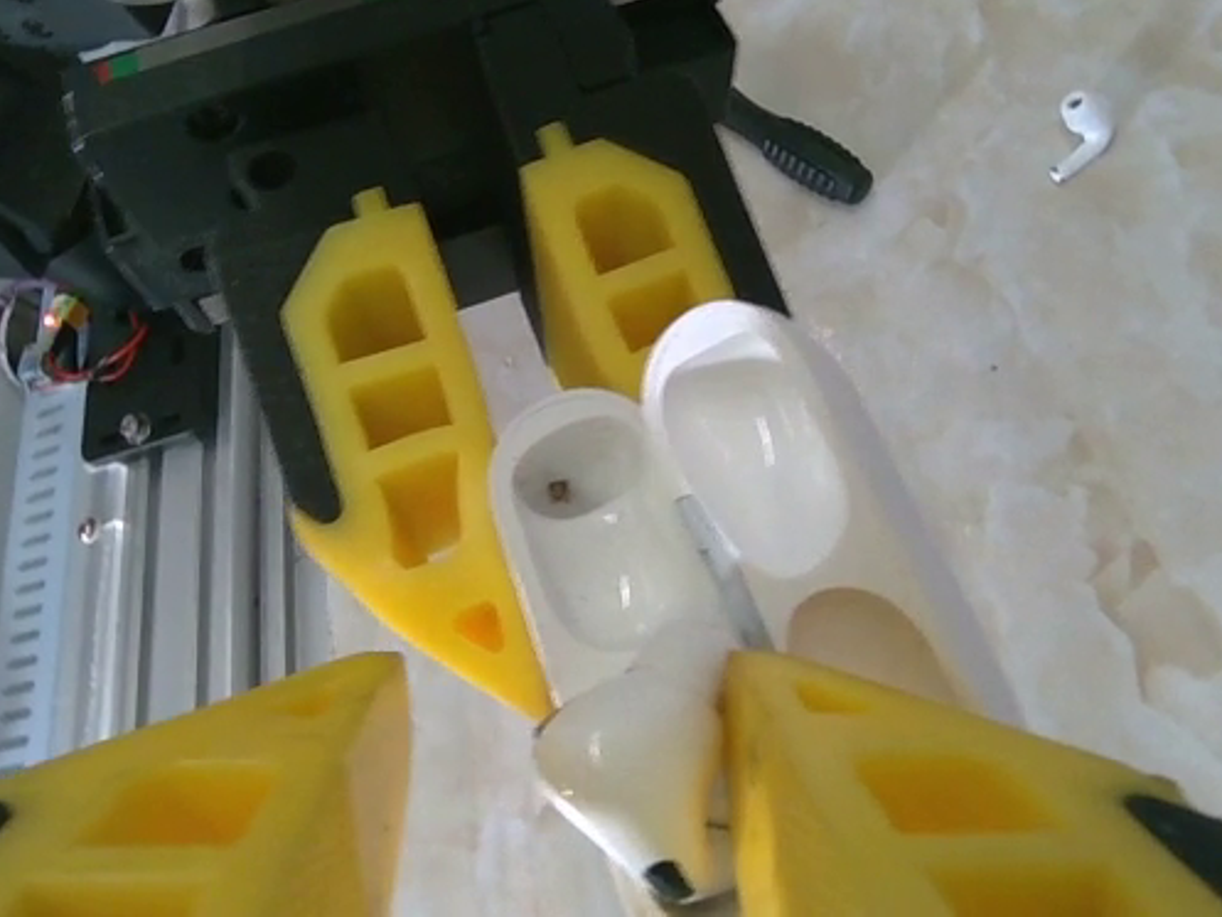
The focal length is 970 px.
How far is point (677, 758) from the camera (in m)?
0.084
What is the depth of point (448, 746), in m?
0.337
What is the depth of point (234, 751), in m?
0.071
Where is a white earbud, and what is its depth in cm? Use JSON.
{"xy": [1087, 116], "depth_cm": 32.8}
